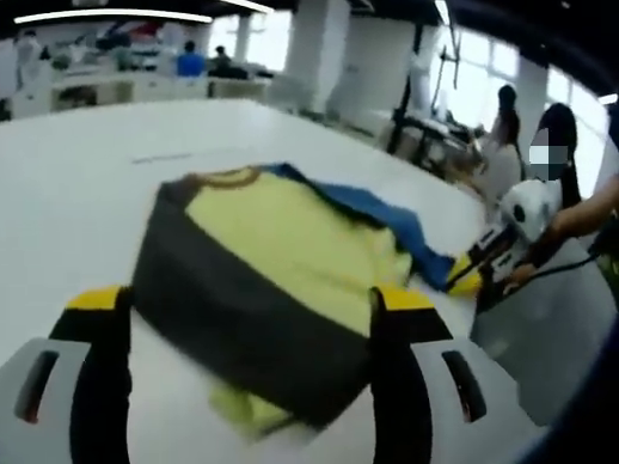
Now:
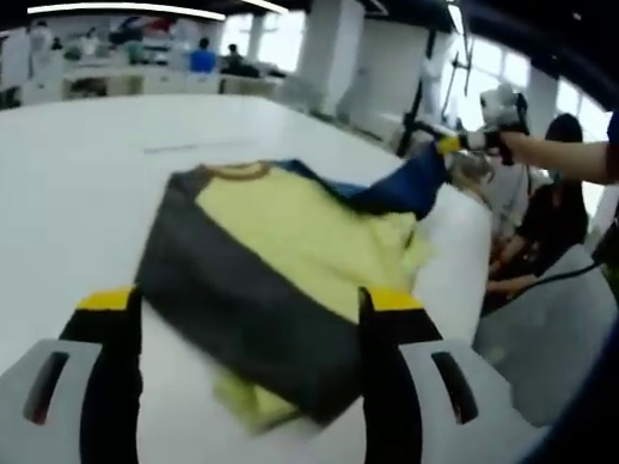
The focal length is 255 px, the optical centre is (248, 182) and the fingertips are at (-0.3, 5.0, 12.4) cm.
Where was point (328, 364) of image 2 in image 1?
[323, 370]
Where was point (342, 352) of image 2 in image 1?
[336, 357]
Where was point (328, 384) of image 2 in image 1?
[322, 390]
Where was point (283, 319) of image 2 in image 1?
[276, 327]
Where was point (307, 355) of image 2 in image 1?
[301, 362]
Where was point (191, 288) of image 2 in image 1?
[184, 301]
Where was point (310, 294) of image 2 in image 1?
[302, 301]
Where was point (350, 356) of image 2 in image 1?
[346, 362]
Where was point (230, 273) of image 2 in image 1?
[221, 284]
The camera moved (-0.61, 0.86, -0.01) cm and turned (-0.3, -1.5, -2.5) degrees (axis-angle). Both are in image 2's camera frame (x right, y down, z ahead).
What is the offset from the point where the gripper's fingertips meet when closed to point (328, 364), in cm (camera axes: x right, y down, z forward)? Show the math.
Same point in image 1: (323, 370)
Lens distortion: too large to triangulate
Depth: about 14.6 cm
Right of the camera: about 6.0 cm
Down from the camera: about 13.5 cm
From the fingertips = (right, down, depth) - fingertips = (6.0, 13.5, 14.6) - (-0.3, 5.0, 12.4) = (6.3, 8.5, 2.2) cm
If I closed now, would that point be between the fingertips? no
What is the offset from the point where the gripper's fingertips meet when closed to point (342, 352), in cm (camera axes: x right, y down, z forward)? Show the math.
Same point in image 1: (336, 357)
Lens distortion: too large to triangulate
Depth: about 15.5 cm
Right of the camera: about 7.3 cm
Down from the camera: about 13.2 cm
From the fingertips = (right, down, depth) - fingertips = (7.3, 13.2, 15.5) - (-0.3, 5.0, 12.4) = (7.6, 8.2, 3.1) cm
If I closed now, would that point be between the fingertips? no
